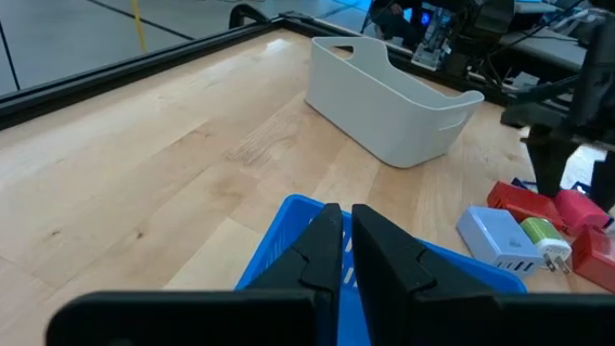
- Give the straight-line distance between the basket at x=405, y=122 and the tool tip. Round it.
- The fingertips are 28 cm from the basket at x=405, y=122.
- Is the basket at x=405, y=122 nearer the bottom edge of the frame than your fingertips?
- No.
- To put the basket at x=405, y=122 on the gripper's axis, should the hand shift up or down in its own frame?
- To aim directly at the basket at x=405, y=122, the end effector must shift, in its own frame, down.
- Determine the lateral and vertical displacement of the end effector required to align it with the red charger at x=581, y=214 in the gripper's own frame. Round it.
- To center the red charger at x=581, y=214 on the tool axis, the gripper moves 25 cm to the right and 12 cm down.
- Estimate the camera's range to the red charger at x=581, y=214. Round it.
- Maybe 34 cm.
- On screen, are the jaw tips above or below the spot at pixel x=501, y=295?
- The jaw tips appear above the spot at pixel x=501, y=295 in the image.
